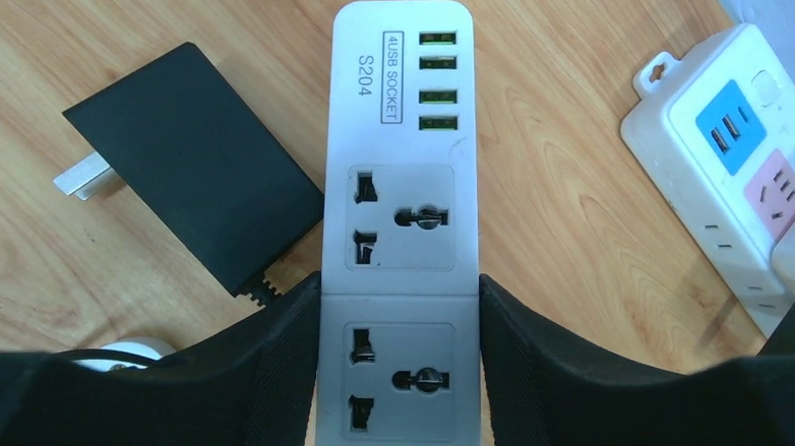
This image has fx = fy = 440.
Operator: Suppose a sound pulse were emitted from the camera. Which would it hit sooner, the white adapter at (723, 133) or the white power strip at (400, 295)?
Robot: The white power strip.
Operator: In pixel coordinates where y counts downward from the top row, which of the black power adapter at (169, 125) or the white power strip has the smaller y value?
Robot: The black power adapter.
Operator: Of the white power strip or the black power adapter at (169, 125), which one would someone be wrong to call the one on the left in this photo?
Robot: The white power strip.
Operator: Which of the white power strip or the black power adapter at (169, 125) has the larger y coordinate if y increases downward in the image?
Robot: The white power strip.
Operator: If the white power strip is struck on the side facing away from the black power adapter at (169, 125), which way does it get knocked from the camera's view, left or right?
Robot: Left.
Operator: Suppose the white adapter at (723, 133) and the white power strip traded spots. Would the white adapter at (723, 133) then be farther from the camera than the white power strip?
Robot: No.
